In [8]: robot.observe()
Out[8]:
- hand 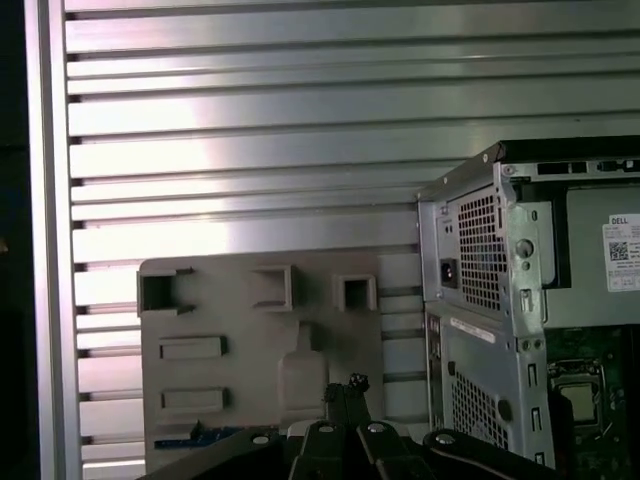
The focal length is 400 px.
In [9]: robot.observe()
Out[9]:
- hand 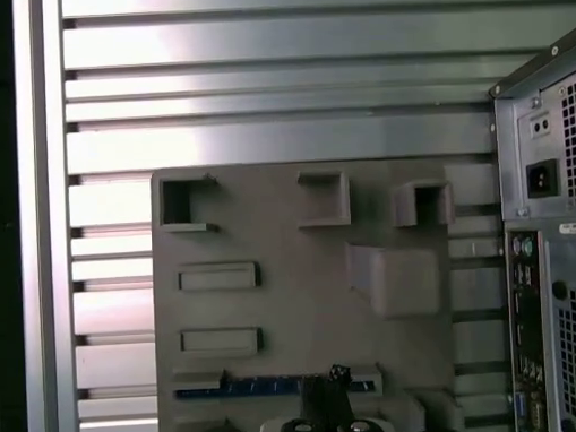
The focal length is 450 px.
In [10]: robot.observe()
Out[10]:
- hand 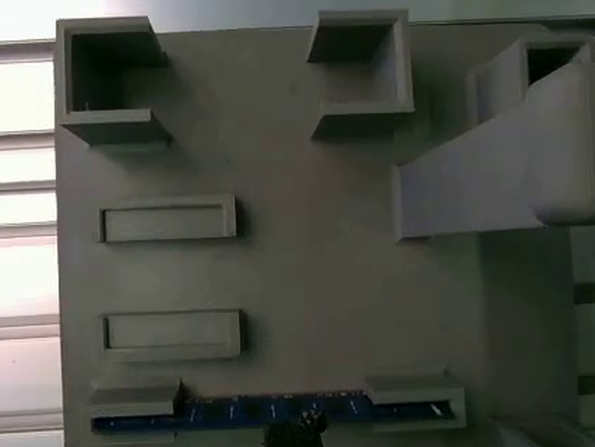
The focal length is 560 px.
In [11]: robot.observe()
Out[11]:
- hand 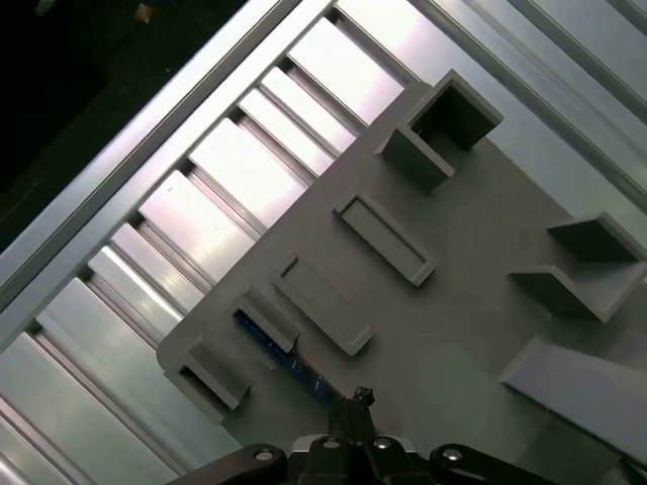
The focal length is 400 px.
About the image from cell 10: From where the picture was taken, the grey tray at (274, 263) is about 23cm away.
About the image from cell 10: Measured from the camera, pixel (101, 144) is 22cm away.
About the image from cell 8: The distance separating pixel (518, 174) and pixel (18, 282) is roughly 137cm.
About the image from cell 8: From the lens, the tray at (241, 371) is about 36cm away.
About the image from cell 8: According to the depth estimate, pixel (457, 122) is 38cm from the camera.
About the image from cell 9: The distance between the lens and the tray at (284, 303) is 33cm.
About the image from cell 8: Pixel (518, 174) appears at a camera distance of 21cm.
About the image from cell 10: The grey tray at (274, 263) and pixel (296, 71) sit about 8cm from each other.
